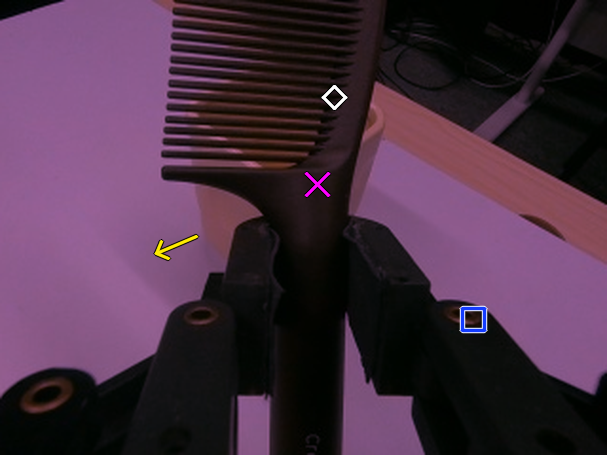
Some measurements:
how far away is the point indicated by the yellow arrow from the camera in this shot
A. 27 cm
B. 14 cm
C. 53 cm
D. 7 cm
A
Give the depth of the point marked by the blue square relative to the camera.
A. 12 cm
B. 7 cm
B
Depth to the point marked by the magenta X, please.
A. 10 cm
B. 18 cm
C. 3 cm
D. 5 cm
A
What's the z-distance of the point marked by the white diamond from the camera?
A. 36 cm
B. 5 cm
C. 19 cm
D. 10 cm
D
